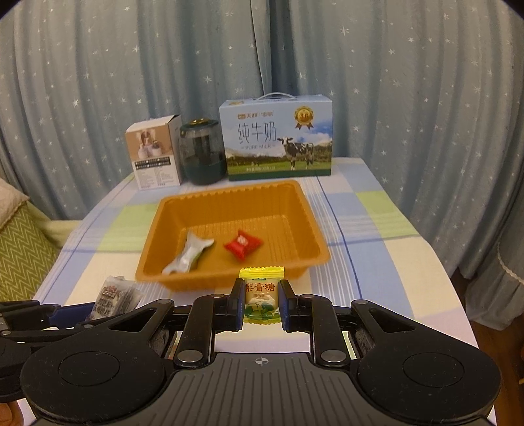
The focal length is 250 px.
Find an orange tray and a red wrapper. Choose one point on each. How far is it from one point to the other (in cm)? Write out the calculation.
Orange tray: at (273, 212), depth ≈ 48.3 cm
Red wrapper: at (244, 243), depth ≈ 39.8 cm
Difference across the image ≈ 7.6 cm
Depth difference = 48.3 - 39.8 = 8.5 cm
Total distance = sqrt(difference across the image^2 + depth difference^2) = sqrt(7.6^2 + 8.5^2) = 11.4 cm
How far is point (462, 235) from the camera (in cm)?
88.3
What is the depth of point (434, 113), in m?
0.696
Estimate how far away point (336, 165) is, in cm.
68.0
